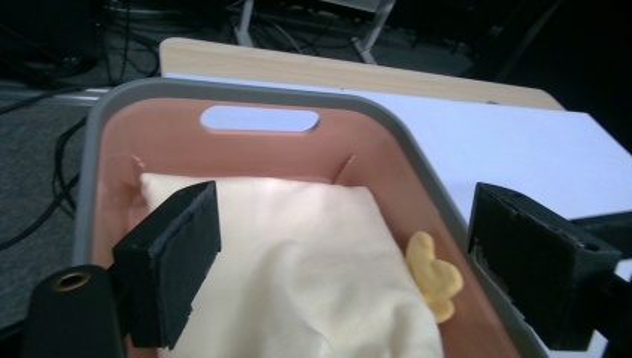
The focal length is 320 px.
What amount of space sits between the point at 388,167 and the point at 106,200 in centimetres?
18.3

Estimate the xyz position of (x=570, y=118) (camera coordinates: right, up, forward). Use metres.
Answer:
(0.494, 0.118, 0.624)

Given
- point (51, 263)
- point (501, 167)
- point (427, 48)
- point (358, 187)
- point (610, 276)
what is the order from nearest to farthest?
point (610, 276) < point (358, 187) < point (501, 167) < point (51, 263) < point (427, 48)

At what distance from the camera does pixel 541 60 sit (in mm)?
1344

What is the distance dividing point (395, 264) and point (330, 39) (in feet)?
6.228

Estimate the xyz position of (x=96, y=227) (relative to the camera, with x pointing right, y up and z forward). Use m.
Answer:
(-0.091, -0.020, 0.132)

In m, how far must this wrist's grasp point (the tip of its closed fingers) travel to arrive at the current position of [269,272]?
0.097

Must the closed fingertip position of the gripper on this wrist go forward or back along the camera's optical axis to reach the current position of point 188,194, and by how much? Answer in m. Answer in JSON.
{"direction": "back", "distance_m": 0.032}

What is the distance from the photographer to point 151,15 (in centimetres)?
147.2

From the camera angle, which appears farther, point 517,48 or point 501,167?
point 517,48

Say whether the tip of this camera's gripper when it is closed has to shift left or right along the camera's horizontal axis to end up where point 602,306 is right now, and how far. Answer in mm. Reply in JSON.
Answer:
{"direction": "right", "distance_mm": 47}

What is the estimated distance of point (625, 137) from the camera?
1101 millimetres

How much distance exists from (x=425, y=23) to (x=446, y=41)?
0.274m

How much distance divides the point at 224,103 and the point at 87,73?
124.1 cm

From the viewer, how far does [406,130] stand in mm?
235

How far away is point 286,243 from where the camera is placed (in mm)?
218

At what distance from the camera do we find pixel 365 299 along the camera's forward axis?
0.188m

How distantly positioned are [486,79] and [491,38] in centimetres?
121.8

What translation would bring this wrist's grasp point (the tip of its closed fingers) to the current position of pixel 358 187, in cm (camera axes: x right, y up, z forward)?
(2.5, 0.1, 15.3)

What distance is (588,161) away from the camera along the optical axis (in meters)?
0.534

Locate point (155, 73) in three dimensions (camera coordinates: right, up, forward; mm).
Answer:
(-630, 414, 1263)

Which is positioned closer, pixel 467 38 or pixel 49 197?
pixel 49 197

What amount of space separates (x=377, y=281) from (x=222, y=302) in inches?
3.59

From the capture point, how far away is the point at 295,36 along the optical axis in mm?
1786

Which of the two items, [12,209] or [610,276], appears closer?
[610,276]

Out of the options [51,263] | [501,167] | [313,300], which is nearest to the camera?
[313,300]

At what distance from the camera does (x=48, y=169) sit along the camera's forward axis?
0.919 m
